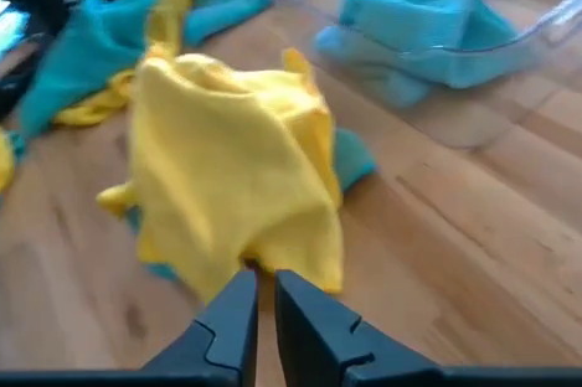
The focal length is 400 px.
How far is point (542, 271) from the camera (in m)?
0.249
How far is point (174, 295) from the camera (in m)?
0.348
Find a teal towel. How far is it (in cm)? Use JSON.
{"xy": [353, 160], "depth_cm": 31.7}
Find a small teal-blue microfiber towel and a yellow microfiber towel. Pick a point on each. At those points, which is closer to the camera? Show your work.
Small teal-blue microfiber towel: pixel (96, 48), depth ~ 49.4 cm
Yellow microfiber towel: pixel (233, 190), depth ~ 27.7 cm
Depths: 27.7 < 49.4
Closer: yellow microfiber towel
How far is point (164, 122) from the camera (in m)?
0.300
